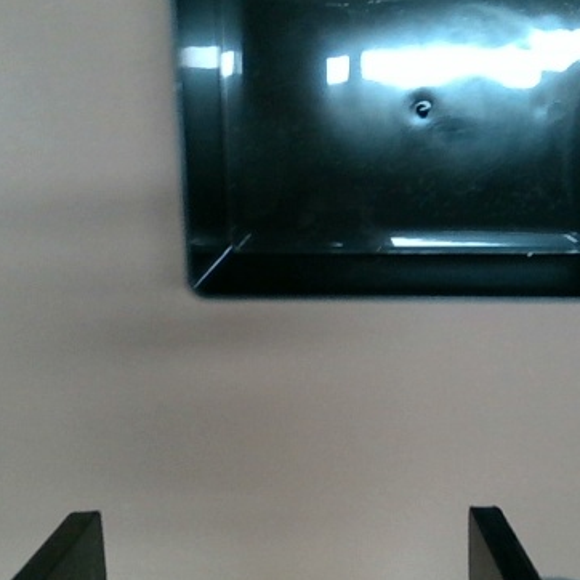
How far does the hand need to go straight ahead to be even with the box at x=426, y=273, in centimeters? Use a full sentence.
Projected onto the approach axis, the distance from the fingertips to the box at x=426, y=273 comes to 30.0 centimeters.
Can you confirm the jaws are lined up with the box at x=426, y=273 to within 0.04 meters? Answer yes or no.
no
